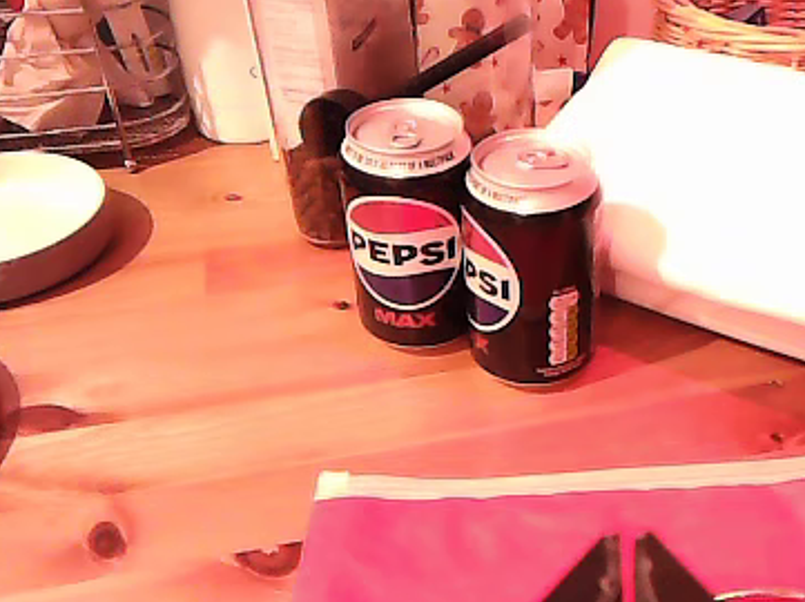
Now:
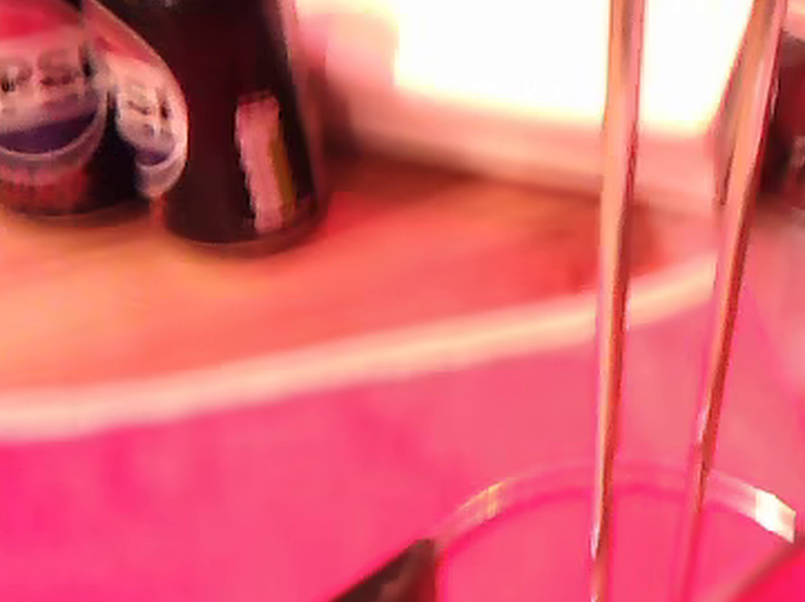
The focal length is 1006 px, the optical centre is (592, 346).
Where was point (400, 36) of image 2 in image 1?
[666, 240]
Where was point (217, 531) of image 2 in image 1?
[518, 591]
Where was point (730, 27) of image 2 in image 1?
out of view
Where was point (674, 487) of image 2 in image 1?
out of view
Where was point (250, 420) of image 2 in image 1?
[539, 514]
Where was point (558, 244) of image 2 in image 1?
[765, 407]
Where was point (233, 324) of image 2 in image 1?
[526, 440]
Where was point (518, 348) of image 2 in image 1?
[730, 487]
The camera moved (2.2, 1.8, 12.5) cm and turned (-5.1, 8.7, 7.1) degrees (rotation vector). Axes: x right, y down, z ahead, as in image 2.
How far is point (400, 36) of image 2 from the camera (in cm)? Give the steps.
In image 1: (666, 240)
Lens distortion: small
Without the rotation = (666, 240) rotated by (5.1, -8.7, -7.1) degrees = (494, 149)
Parallax in y = 149 - 36 = 113 px
Pixels from centre = 149 - 346 = -197 px
Depth = (focal length × move down - pixels from centre × move ahead) / parallax = (1006 × 1.8 - (-197) × 12.5) / 113 = (1810.8 - (-2462.5)) / 113 = 4273.3 / 113 = 37.8 cm
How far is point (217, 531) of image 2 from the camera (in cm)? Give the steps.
In image 1: (518, 591)
Lens distortion: small
Without the rotation = (518, 591) rotated by (5.1, -8.7, -7.1) degrees = (390, 519)
Parallax in x = 390 - 217 = 173 px
Pixels from centre = 390 - 592 = -202 px
Depth = (focal length × move right - pixels from centre × move ahead) / parallax = (1006 × 2.2 - (-202) × 12.5) / 173 = (2213.2 - (-2525)) / 173 = 4738.2 / 173 = 27.4 cm
